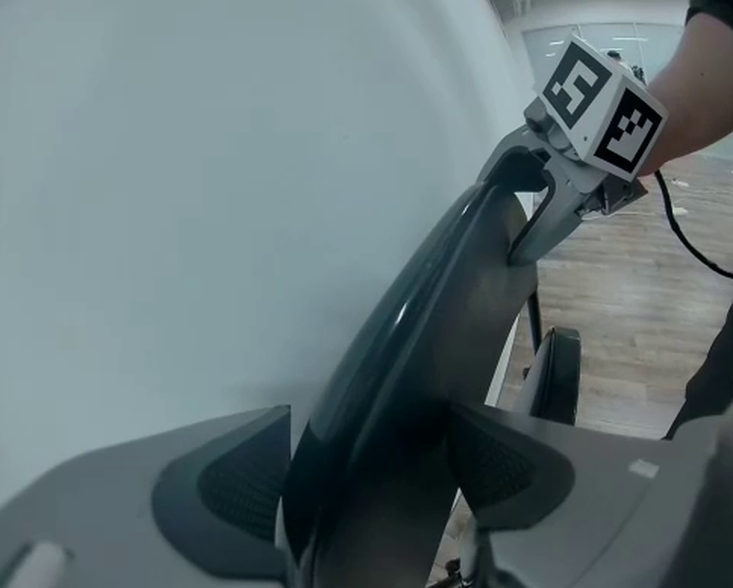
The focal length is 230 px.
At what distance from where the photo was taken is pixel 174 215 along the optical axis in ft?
0.288

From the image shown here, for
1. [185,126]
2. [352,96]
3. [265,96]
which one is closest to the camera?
[185,126]

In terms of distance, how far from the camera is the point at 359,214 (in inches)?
6.61

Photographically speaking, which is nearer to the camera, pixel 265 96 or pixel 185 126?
pixel 185 126

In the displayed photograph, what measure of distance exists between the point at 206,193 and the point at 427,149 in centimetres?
23.4

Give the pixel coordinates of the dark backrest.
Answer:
[417,355]

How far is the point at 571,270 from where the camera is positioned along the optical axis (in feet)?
3.727

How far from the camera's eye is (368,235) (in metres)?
0.177

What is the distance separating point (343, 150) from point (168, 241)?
0.128 m

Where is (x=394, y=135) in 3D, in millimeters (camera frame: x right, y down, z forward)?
(26, -149, 189)

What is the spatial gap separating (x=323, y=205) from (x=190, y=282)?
3.67 inches

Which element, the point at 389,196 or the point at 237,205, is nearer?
the point at 237,205

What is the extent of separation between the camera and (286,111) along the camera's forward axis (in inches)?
4.69

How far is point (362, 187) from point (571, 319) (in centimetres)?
129.3

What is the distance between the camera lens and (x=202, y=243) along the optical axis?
9.9 cm

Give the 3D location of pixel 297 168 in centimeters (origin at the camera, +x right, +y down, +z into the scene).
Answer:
(-4.3, -7.9, 13.1)

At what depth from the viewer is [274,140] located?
0.117 meters

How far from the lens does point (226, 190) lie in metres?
0.104
